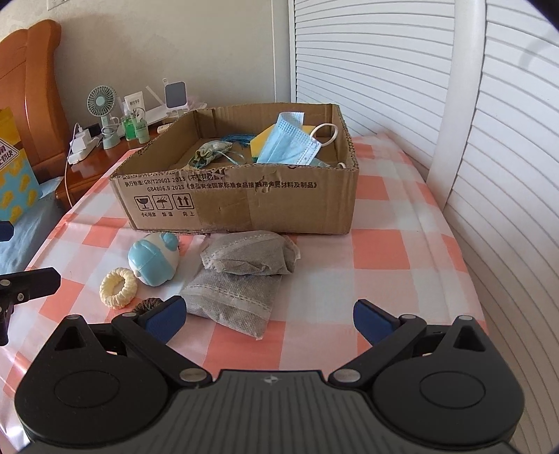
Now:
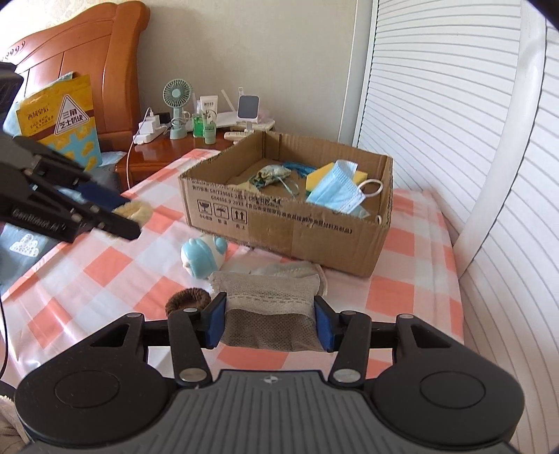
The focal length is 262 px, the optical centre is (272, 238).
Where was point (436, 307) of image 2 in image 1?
[430, 247]
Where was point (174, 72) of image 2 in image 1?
[95, 80]
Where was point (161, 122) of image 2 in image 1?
[93, 135]
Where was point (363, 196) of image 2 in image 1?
[319, 144]
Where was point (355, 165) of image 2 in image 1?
[301, 114]
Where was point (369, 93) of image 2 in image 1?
[298, 54]
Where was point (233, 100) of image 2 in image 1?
[160, 93]
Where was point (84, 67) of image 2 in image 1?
[5, 101]
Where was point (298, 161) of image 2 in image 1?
[238, 133]
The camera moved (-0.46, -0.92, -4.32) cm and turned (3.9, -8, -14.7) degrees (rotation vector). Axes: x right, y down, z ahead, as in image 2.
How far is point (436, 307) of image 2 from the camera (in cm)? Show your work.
In image 1: (430, 247)
Lens distortion: too large to triangulate
Depth ≈ 25.0 cm
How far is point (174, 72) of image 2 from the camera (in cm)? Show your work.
In image 1: (95, 80)
Lens distortion: too large to triangulate
Depth ≈ 81.1 cm
